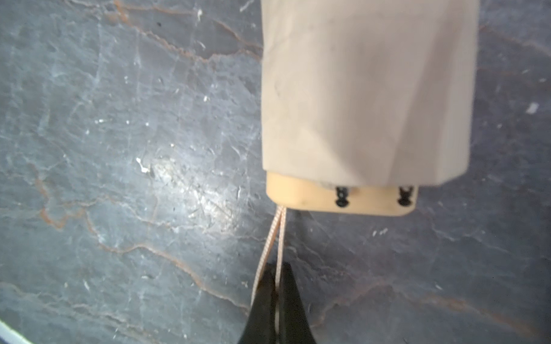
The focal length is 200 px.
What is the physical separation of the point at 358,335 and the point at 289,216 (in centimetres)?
6.6

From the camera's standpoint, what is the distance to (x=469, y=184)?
92mm

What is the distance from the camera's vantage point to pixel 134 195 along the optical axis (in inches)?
3.95

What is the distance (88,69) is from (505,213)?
20.4 cm

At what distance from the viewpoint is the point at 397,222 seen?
0.10m

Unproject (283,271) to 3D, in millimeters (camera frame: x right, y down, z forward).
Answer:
(3, 43, 94)

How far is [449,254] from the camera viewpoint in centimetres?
9.5

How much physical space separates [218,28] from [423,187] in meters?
0.12

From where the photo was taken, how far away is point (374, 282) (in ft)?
0.32

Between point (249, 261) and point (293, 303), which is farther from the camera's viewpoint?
point (249, 261)

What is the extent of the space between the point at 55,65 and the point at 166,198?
0.08 metres

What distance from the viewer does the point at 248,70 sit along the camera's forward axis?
92 mm

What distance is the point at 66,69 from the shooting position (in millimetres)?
96

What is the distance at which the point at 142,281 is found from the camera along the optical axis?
0.10 m

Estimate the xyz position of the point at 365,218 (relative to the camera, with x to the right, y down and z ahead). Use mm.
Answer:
(42, 20, 95)

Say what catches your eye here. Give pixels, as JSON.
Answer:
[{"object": "beige umbrella", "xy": [374, 203]}]
